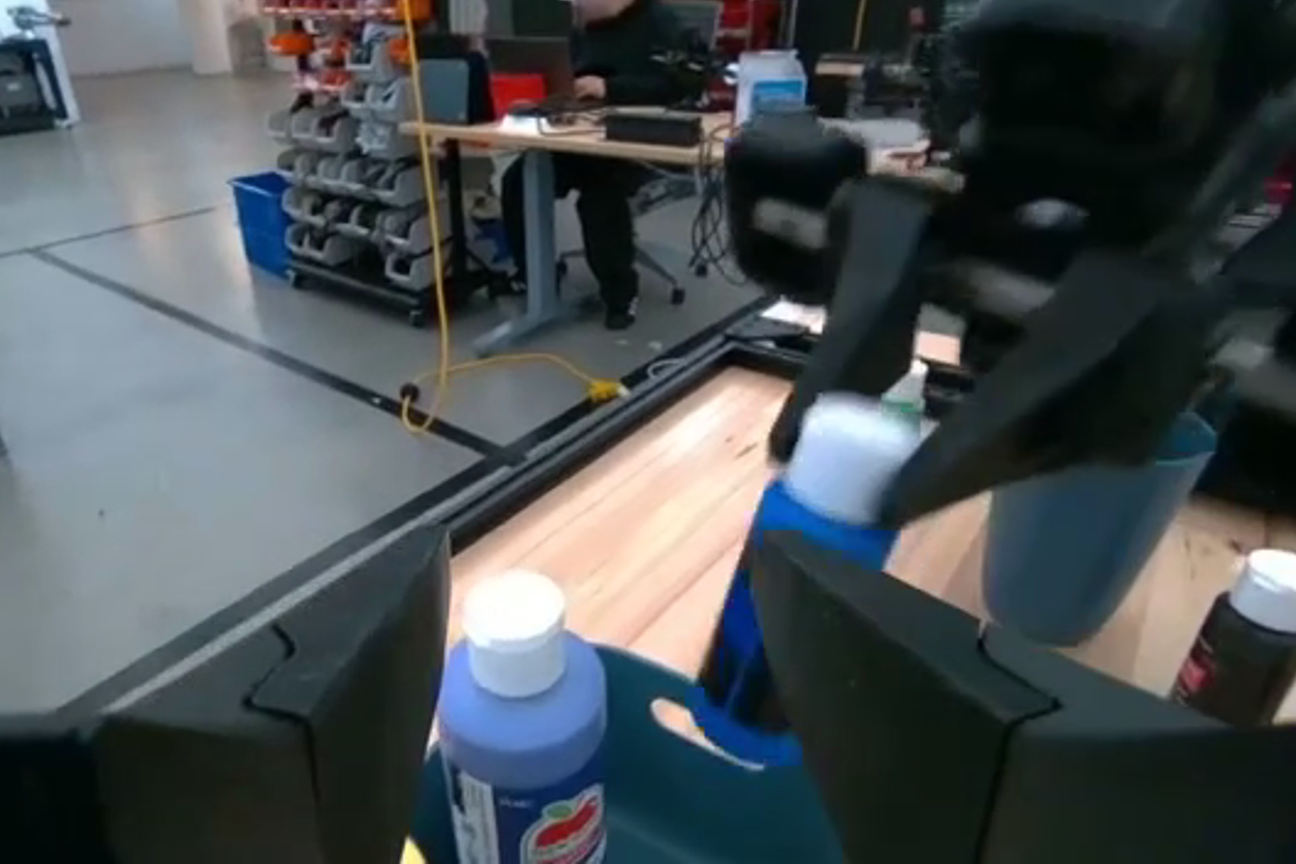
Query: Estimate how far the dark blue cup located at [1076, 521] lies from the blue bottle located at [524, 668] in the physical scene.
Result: Approximately 0.30m.
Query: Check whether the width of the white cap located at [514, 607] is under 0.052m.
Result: yes
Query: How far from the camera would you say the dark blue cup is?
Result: Depth: 0.37m.
